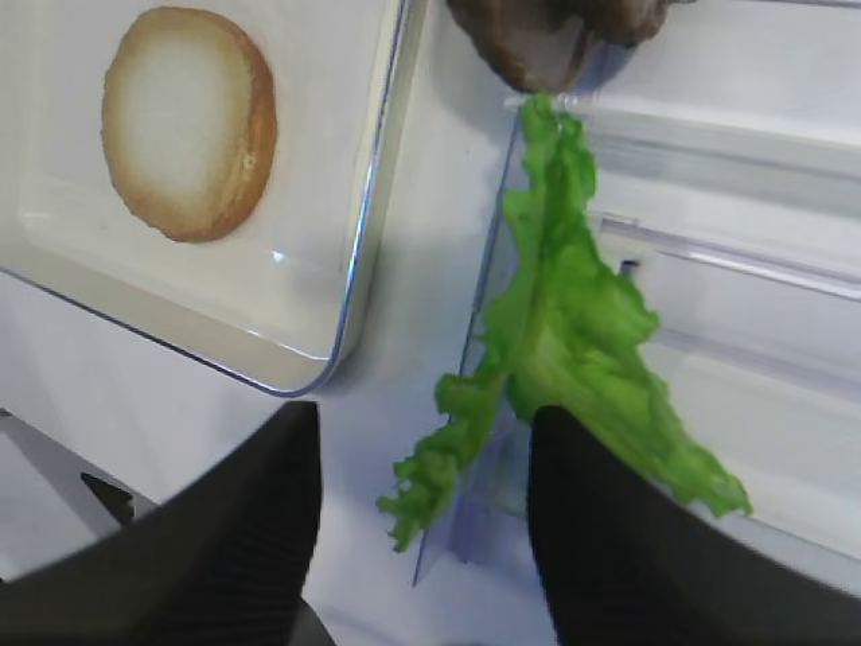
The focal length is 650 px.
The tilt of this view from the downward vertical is 30°.
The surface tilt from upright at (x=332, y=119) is 89°.
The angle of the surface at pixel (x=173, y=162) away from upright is 89°.
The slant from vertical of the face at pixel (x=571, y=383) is 39°.
